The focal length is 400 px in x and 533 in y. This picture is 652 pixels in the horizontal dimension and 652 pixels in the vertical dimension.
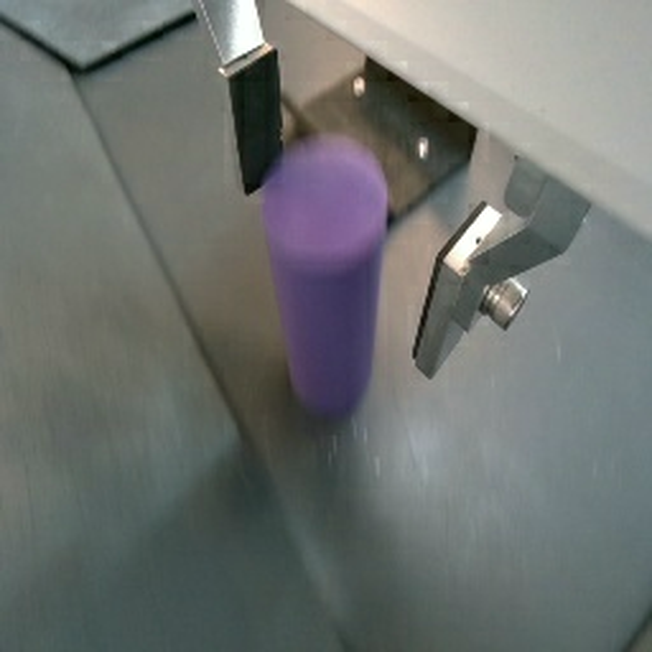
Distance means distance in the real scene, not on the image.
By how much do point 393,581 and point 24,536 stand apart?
0.495 ft

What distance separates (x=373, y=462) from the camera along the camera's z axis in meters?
0.21

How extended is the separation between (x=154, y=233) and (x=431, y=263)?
0.20 metres

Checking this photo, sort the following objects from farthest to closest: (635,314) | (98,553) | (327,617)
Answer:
(635,314)
(327,617)
(98,553)

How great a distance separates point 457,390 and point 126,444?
6.79 inches

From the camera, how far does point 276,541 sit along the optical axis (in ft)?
0.60

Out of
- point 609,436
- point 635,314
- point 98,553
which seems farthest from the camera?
point 635,314

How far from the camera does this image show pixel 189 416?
0.656 ft

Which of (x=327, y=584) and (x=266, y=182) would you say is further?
(x=327, y=584)

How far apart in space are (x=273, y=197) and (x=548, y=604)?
184 mm

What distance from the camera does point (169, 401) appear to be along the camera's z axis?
0.20m

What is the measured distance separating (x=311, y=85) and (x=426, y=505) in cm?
28.2

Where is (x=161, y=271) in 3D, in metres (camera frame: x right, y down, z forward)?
(-0.109, -0.029, 0.276)

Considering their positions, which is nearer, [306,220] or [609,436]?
[306,220]

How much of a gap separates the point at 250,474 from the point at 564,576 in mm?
154

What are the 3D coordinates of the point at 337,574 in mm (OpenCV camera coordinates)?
(9, 91, 192)

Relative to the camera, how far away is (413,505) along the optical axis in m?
0.20

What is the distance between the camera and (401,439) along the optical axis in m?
0.22

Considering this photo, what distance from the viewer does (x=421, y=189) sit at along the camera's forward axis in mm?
284

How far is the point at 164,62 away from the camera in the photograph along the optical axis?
1.258 ft

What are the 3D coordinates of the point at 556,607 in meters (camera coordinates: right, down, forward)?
(0.109, 0.097, 0.181)

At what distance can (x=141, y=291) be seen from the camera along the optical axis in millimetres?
237

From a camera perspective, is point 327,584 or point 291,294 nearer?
point 291,294
